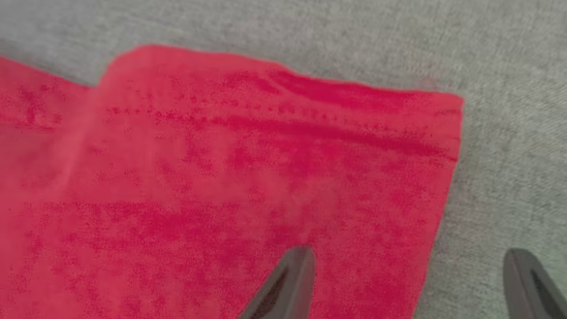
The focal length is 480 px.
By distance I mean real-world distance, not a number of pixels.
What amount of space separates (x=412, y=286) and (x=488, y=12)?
101 mm

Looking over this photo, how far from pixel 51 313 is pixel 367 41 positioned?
125mm

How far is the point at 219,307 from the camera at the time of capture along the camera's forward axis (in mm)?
139

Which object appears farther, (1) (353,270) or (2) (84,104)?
(2) (84,104)

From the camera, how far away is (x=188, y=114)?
0.16m

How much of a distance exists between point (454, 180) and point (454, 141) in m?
0.01

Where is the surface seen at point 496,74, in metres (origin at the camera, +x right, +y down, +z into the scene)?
(0.071, -0.029, 0.153)

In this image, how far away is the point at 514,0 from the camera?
16.3cm

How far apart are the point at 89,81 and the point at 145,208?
0.05m

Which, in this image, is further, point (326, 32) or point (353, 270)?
point (326, 32)

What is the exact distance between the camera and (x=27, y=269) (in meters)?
0.15

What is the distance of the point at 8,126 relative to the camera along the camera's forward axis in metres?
0.17

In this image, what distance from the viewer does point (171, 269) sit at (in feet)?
0.48

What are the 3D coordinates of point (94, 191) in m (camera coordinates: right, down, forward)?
(-0.054, 0.010, 0.156)

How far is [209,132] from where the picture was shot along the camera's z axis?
6.11 inches

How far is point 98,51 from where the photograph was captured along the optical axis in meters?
0.18

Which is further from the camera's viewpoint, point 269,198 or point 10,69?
point 10,69

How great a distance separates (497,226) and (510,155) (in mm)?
24

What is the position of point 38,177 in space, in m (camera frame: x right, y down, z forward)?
(-0.071, 0.006, 0.162)

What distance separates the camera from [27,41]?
0.19 meters

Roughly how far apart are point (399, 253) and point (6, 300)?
110 millimetres
